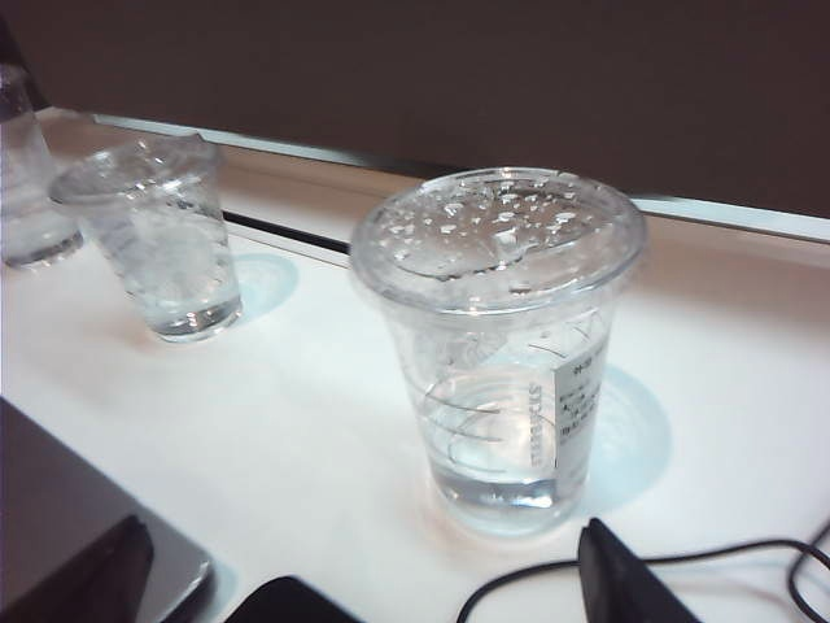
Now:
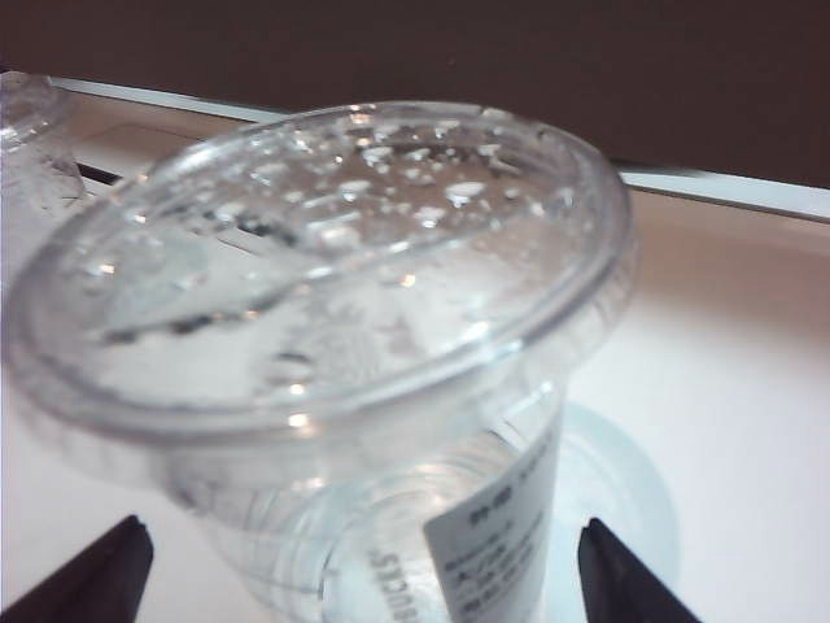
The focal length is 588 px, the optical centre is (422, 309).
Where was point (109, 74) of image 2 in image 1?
[161, 118]
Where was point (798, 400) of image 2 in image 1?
[746, 351]
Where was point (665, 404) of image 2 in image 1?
[658, 358]
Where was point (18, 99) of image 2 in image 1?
[188, 152]
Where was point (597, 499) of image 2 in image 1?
[616, 414]
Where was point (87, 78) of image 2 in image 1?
[137, 120]
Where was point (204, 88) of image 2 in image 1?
[255, 132]
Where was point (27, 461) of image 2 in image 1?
[202, 415]
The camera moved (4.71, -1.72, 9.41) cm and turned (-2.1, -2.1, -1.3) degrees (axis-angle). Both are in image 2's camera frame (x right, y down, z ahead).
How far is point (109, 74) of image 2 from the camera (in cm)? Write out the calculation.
Same point in image 1: (161, 118)
Lens distortion: small
With the camera's turn undone = (161, 118) rotated by (2.1, 2.1, 1.3) degrees = (188, 91)
Shift in x = 188 - 109 = 79 px
Pixels from centre = 188 - 422 = -234 px
Depth = (focal length * move right - pixels from centre * move ahead) / shift = (588 * 4.71 - (-234) * 9.41) / 79 = (2769.48 - (-2201.94)) / 79 = 4971.42 / 79 = 62.9 cm
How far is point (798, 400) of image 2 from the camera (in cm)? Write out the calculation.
Same point in image 1: (746, 351)
Lens distortion: small
With the camera's turn undone = (746, 351) rotated by (2.1, 2.1, 1.3) degrees = (773, 338)
Shift in y = 338 - 400 = -62 px
Pixels from centre = 338 - 309 = 29 px
Depth = (focal length * move down - pixels from centre * move ahead) / shift = (588 * (-1.72) - 29 * 9.41) / (-62) = (-1011.36 - 272.89) / (-62) = -1284.25 / (-62) = 20.7 cm
